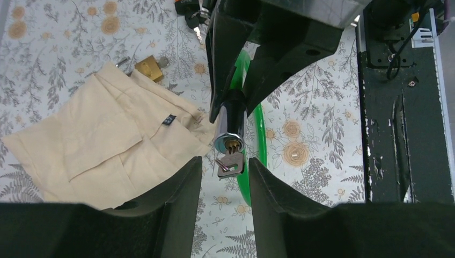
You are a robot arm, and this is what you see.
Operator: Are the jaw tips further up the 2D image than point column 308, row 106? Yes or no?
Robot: No.
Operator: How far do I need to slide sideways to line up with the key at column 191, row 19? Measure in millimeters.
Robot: 66 millimeters to the left to line up with the key at column 191, row 19.
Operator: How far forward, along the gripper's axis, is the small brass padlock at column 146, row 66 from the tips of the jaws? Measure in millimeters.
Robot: 276 millimeters.
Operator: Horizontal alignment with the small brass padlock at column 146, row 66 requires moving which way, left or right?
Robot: It's left for the small brass padlock at column 146, row 66.
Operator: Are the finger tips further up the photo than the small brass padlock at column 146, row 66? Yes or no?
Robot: No.
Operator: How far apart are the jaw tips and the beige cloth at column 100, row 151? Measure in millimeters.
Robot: It's 272 millimeters.
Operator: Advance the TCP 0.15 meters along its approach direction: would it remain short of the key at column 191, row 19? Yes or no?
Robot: Yes
